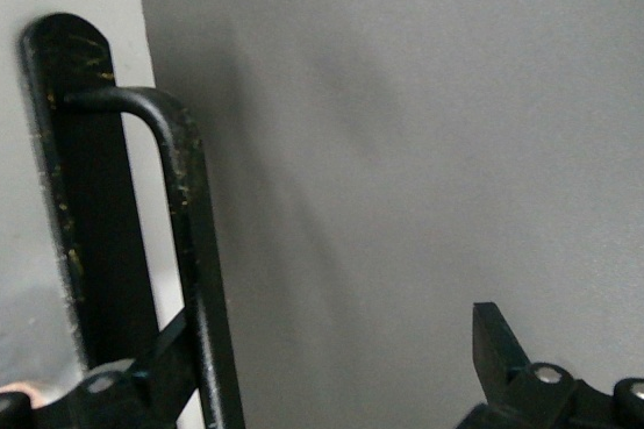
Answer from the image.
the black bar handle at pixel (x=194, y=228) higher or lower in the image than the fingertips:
Higher
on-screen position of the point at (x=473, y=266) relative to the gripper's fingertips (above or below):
Above
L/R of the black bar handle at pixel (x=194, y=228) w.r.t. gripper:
Left
